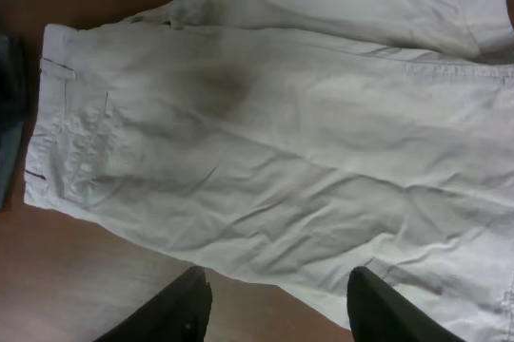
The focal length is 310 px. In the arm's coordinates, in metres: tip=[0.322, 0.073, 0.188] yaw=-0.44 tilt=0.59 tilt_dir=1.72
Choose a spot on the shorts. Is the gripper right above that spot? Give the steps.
Shorts: pixel (289, 161)
Spot straight below the gripper: (355, 220)
Error right in the image ≈ -0.063 m
Error up in the image ≈ 0.054 m
Image right, in the arm's axes = (cos(yaw), sin(yaw)) = (cos(-0.44), sin(-0.44)) = (0.905, -0.426)
Image up, in the arm's axes = (-sin(yaw), cos(yaw)) = (0.426, 0.905)
Move = error right * image right + error up * image up = -0.063 * (0.905, -0.426) + 0.054 * (0.426, 0.905) = (-0.034, 0.076) m
Goal = tip + move = (0.322, 0.073) + (-0.034, 0.076) = (0.288, 0.149) m
Distance to move = sqrt((-0.034)^2 + 0.076^2) = 0.083 m
Lined up (within 0.02 m)? 0.083 >= 0.02, so no
